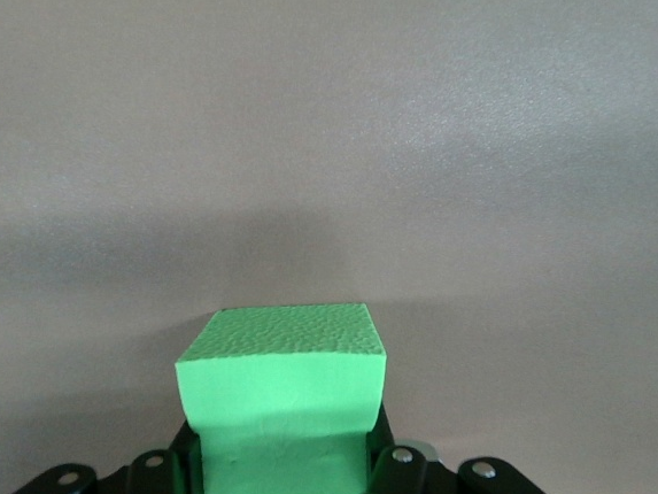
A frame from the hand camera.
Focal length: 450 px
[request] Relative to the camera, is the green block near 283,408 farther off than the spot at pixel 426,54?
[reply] no
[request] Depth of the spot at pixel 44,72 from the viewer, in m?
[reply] I'd estimate 0.167 m.
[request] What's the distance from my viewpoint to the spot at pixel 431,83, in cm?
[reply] I'd estimate 17.2 cm.
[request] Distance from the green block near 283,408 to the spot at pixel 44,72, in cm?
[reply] Roughly 15.4 cm in a straight line.
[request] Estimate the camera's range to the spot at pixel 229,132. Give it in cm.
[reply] The camera is 17.2 cm from the spot at pixel 229,132.
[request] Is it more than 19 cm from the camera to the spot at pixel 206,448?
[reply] no
